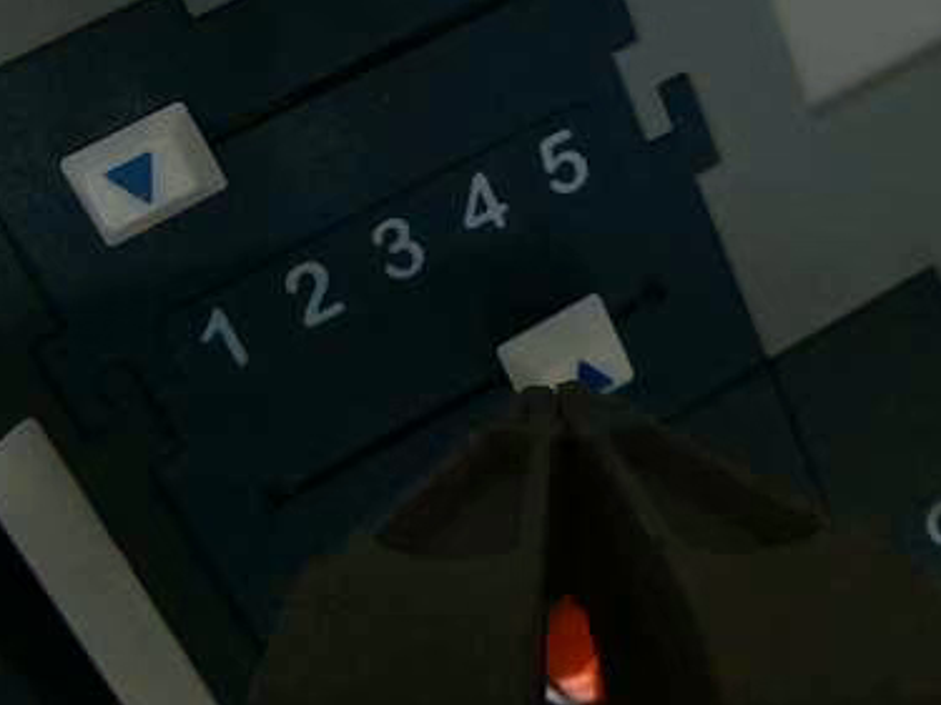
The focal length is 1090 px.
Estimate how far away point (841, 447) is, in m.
0.201
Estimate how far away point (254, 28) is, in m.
0.160
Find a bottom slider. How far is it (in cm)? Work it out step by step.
Location: (568, 347)
Edges: (516, 385), (617, 335)
Size in the image = √((617 − 516)² + (385 − 335)²) = 113 px
Actual size ≈ 1.8 cm
Distance from the camera = focal length × actual size / size in the image = 1090 × 1.8 / 113 = 17.4 cm
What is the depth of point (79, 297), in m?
0.160
